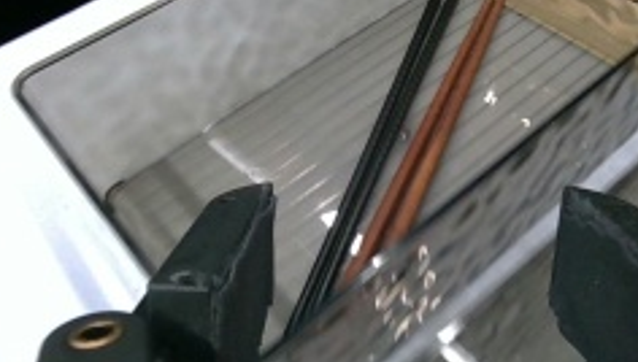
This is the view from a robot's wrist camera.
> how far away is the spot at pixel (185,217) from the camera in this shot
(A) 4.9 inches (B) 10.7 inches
B
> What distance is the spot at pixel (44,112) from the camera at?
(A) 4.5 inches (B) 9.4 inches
B
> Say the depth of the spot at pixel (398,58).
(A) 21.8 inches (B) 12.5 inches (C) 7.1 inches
B
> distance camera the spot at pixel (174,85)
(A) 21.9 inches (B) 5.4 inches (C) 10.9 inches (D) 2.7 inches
C
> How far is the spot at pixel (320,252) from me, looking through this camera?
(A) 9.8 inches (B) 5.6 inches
A
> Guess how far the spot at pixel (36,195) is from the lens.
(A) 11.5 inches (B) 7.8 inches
A
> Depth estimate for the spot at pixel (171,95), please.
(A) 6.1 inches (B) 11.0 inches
B
